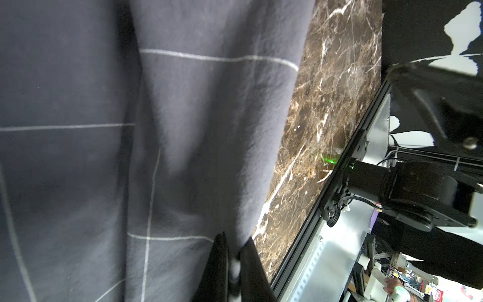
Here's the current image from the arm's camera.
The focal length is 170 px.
With 0.5 in more along my pointing direction, would I still be short of the cloth at pixel <101, 64>? (yes/no)

yes

Compute the up-down displacement of the cloth at pixel <101, 64> from the gripper's pointing axis in the gripper frame. [inches] No need to be exact.

3 in up

